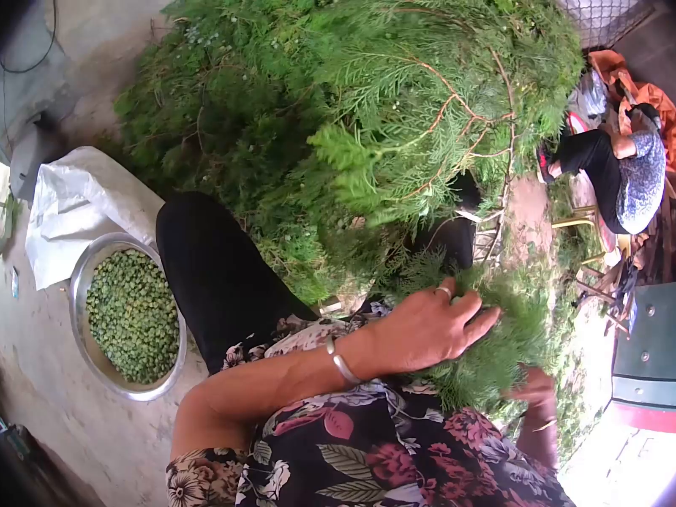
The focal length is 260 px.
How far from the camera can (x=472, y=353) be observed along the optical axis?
24.3cm

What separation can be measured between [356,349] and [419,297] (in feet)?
0.276

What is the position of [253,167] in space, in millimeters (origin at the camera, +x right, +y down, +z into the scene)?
(-225, -223, 634)

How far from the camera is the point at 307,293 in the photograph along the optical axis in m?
0.723

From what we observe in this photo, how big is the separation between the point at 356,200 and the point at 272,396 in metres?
0.224

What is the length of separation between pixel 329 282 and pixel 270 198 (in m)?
0.291

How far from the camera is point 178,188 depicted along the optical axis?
683 mm

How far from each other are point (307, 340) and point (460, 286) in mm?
208

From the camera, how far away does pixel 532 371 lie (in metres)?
0.231

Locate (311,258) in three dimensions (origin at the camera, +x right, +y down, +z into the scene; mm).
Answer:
(-75, 15, 746)

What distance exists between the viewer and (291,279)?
72.2 centimetres

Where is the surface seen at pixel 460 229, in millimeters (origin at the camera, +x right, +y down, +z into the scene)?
(186, -35, 364)

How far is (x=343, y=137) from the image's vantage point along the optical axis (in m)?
0.159

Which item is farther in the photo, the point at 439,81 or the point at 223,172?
the point at 223,172

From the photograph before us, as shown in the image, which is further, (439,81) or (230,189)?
(230,189)

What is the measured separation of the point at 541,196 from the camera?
973 mm

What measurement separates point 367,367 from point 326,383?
0.044 metres

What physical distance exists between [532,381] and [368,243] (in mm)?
319

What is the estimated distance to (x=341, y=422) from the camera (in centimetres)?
18.7

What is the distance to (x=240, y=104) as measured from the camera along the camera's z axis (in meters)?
0.627
